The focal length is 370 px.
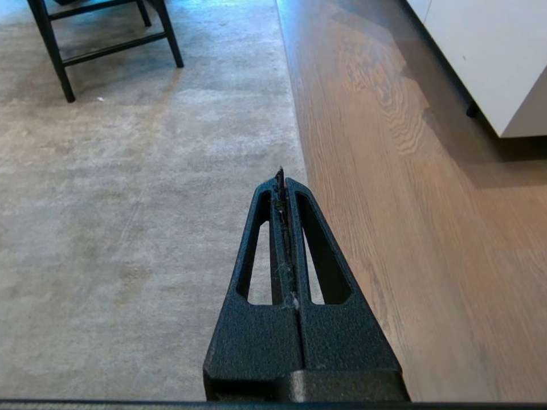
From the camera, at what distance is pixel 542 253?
87.4cm

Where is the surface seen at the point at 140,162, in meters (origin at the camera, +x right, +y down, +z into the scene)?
(-0.388, -0.124, 1.044)

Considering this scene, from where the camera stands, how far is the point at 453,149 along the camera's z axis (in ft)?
3.563

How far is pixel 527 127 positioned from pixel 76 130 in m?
1.259

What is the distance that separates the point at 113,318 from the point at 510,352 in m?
0.811

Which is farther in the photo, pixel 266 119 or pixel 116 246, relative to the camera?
pixel 266 119

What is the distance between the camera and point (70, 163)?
103.8 centimetres

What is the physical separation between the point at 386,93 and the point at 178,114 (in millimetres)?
687

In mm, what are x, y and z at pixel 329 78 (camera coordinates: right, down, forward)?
(191, -437, 1296)

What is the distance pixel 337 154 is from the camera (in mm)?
1070

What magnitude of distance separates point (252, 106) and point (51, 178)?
0.645m

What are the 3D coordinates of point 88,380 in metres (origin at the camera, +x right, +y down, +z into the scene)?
(-0.365, 0.346, 0.691)

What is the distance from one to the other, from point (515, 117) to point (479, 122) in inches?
10.67

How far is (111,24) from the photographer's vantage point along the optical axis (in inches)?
61.14

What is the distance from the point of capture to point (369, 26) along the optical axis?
1522mm

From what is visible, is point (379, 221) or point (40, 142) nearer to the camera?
point (379, 221)

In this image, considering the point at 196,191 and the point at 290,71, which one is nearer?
the point at 196,191

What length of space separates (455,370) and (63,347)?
0.786 metres

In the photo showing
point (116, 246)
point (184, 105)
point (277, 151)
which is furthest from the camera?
point (184, 105)

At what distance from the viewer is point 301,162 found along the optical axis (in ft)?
3.439

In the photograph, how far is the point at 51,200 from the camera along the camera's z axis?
955 mm

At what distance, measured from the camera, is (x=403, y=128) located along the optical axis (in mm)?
1140

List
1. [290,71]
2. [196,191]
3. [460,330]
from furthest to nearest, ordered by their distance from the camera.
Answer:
1. [290,71]
2. [196,191]
3. [460,330]
